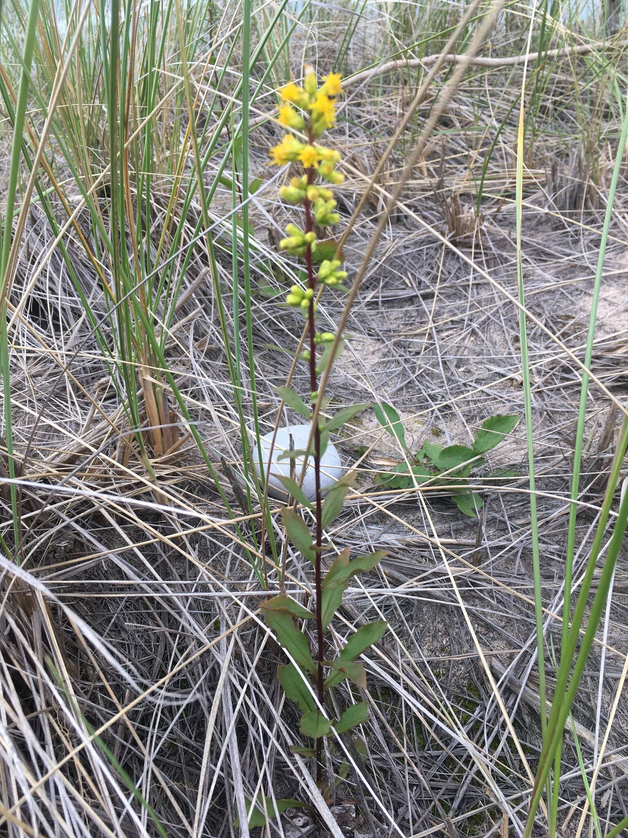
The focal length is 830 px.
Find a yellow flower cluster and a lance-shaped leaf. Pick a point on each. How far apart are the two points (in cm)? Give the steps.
Yellow flower cluster: pixel (302, 188), depth: about 42.5 cm
Lance-shaped leaf: pixel (343, 580), depth: about 50.4 cm
Offset in the image plane: about 21.6 cm
Depth offset = 50.4 - 42.5 = 7.9 cm
Distance = sqrt(offset in the image plane^2 + depth offset^2) = sqrt(21.6^2 + 7.9^2) = 23.0 cm
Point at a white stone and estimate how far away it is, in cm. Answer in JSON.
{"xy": [284, 465], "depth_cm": 69.8}
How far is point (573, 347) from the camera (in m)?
0.884
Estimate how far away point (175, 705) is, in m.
0.580
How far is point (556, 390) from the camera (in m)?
0.845
